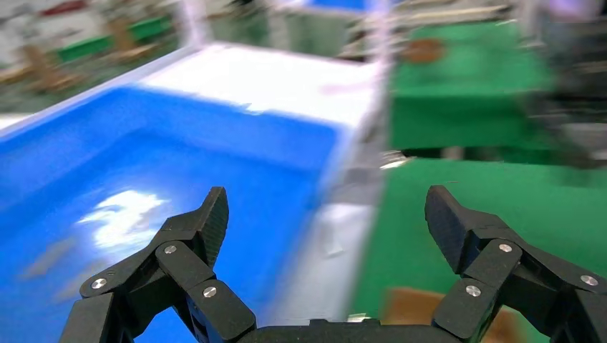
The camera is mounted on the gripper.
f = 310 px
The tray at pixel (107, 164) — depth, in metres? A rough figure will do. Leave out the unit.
0.42
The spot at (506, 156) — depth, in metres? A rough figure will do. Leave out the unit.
1.28
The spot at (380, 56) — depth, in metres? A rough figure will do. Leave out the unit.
0.66
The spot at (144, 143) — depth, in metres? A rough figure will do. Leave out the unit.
0.46
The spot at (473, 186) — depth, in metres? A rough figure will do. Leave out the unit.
0.74
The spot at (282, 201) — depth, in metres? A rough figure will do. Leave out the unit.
0.37
